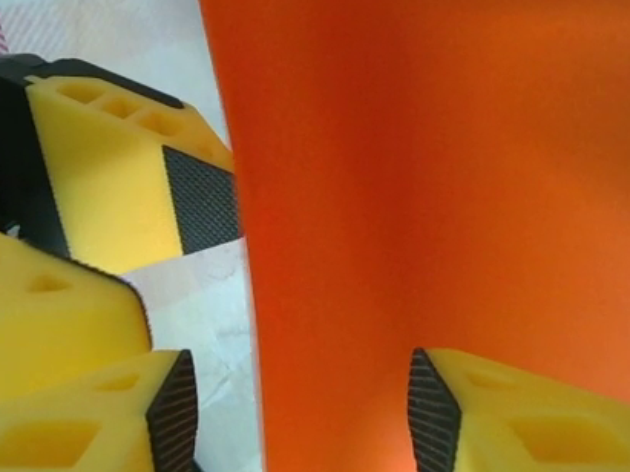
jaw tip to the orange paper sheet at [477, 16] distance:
7 cm
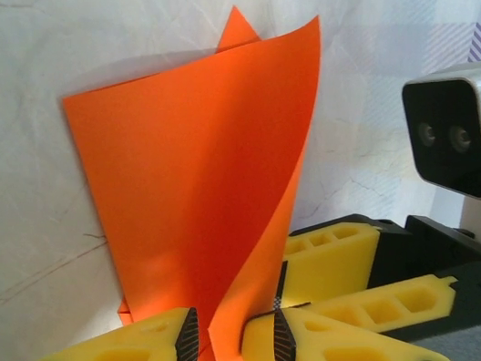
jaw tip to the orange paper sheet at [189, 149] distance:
5 cm
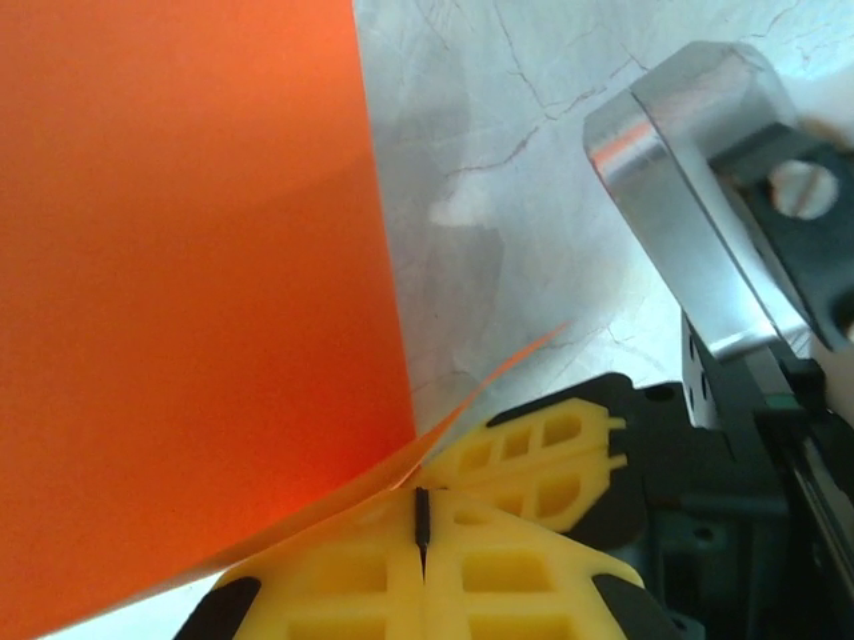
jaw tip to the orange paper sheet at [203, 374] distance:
5 cm
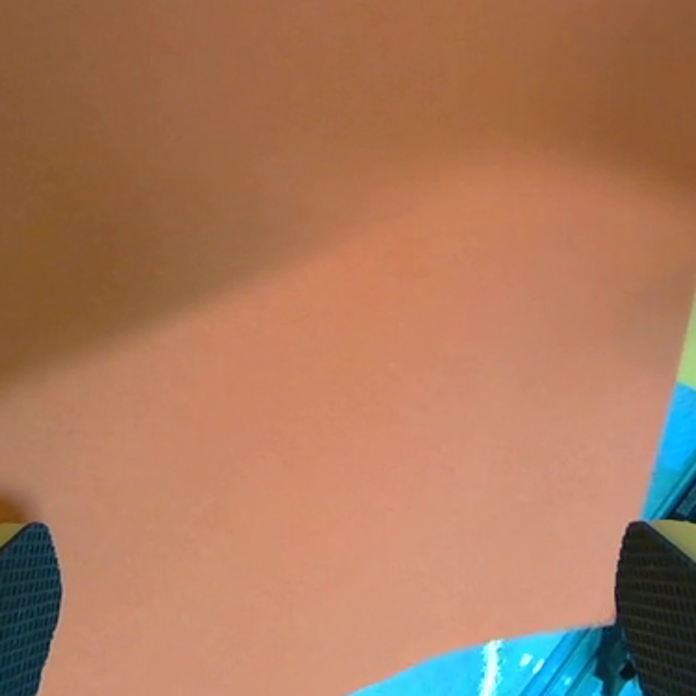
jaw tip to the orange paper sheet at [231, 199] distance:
5 cm
